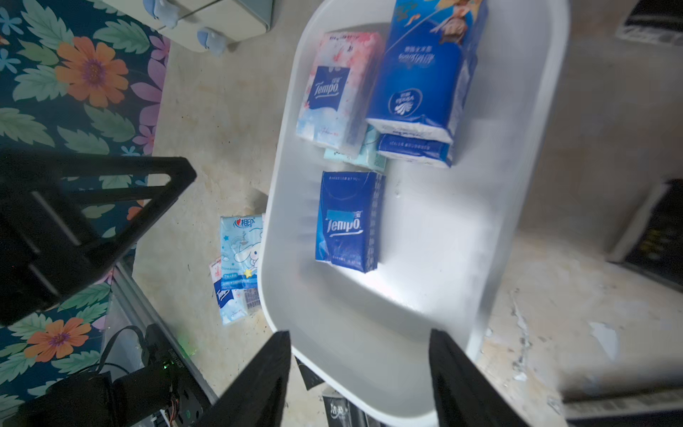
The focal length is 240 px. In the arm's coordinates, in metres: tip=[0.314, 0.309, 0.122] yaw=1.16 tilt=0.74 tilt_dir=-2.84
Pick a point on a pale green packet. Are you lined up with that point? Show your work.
Pale green packet: at (369, 156)
Spot straight below the gripper: (421, 288)
Offset right in the picture ≈ -0.029 m
Offset up in the picture ≈ 0.093 m
Picture right, in the arm's axes = (cos(yaw), sin(yaw)) = (cos(1.16), sin(1.16)) = (0.399, 0.917)
Picture up, in the arm's axes = (-sin(yaw), cos(yaw)) = (-0.917, 0.399)
Move = offset right × picture right + offset up × picture up = -0.029 × (0.399, 0.917) + 0.093 × (-0.917, 0.399) = (-0.097, 0.011) m
New position = tip + move = (0.314, 0.309) + (-0.097, 0.011) = (0.217, 0.320) m
Length of the move = √((-0.097)² + 0.011²) = 0.098 m
Lined up (within 0.02 m)? 0.098 ≥ 0.02, so no
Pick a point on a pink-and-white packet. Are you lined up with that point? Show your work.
Pink-and-white packet: at (334, 89)
Spot straight below the gripper: (421, 288)
Offset right in the picture ≈ -0.038 m
Offset up in the picture ≈ 0.130 m
Picture right, in the arm's axes = (cos(yaw), sin(yaw)) = (cos(1.16), sin(1.16)) = (0.399, 0.917)
Picture up, in the arm's axes = (-sin(yaw), cos(yaw)) = (-0.917, 0.399)
Move = offset right × picture right + offset up × picture up = -0.038 × (0.399, 0.917) + 0.130 × (-0.917, 0.399) = (-0.134, 0.017) m
New position = tip + move = (0.314, 0.309) + (-0.134, 0.017) = (0.180, 0.326) m
Length of the move = √((-0.134)² + 0.017²) = 0.135 m
Lined up (within 0.02 m)? 0.135 ≥ 0.02, so no
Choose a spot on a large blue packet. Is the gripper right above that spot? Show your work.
Large blue packet: at (424, 71)
Spot straight below the gripper: (421, 288)
Offset right in the picture ≈ 0.020 m
Offset up in the picture ≈ 0.123 m
Picture right, in the arm's axes = (cos(yaw), sin(yaw)) = (cos(1.16), sin(1.16)) = (0.399, 0.917)
Picture up, in the arm's axes = (-sin(yaw), cos(yaw)) = (-0.917, 0.399)
Move = offset right × picture right + offset up × picture up = 0.020 × (0.399, 0.917) + 0.123 × (-0.917, 0.399) = (-0.105, 0.067) m
New position = tip + move = (0.314, 0.309) + (-0.105, 0.067) = (0.209, 0.376) m
Length of the move = √((-0.105)² + 0.067²) = 0.125 m
Lined up (within 0.02 m)? 0.125 ≥ 0.02, so no
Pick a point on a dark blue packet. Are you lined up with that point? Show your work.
Dark blue packet: at (349, 222)
Spot straight below the gripper: (421, 288)
Offset right in the picture ≈ -0.046 m
Offset up in the picture ≈ 0.048 m
Picture right, in the arm's axes = (cos(yaw), sin(yaw)) = (cos(1.16), sin(1.16)) = (0.399, 0.917)
Picture up, in the arm's axes = (-sin(yaw), cos(yaw)) = (-0.917, 0.399)
Move = offset right × picture right + offset up × picture up = -0.046 × (0.399, 0.917) + 0.048 × (-0.917, 0.399) = (-0.062, -0.023) m
New position = tip + move = (0.314, 0.309) + (-0.062, -0.023) = (0.252, 0.286) m
Length of the move = √((-0.062)² + (-0.023)²) = 0.066 m
Lined up (within 0.02 m)? 0.066 ≥ 0.02, so no
